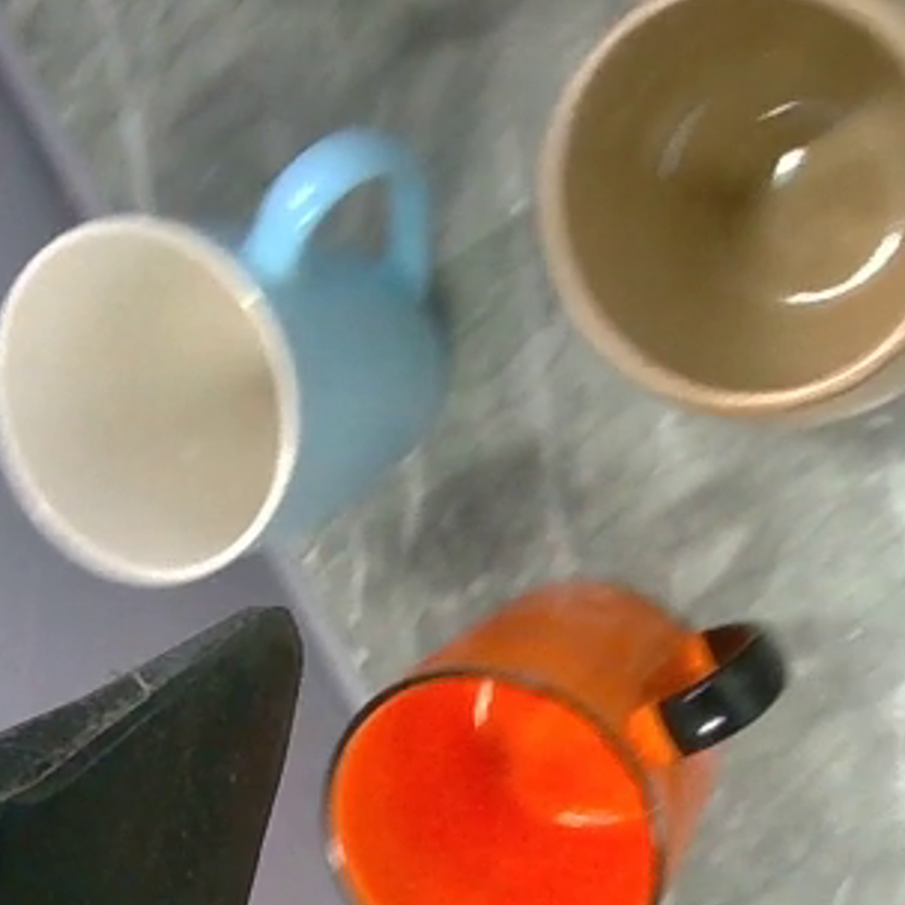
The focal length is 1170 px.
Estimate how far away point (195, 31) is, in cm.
35.3
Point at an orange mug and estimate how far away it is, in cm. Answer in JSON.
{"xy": [515, 792], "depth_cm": 36.2}
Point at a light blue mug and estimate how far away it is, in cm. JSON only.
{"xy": [195, 398], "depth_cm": 32.3}
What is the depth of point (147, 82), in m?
0.361
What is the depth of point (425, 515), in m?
0.364
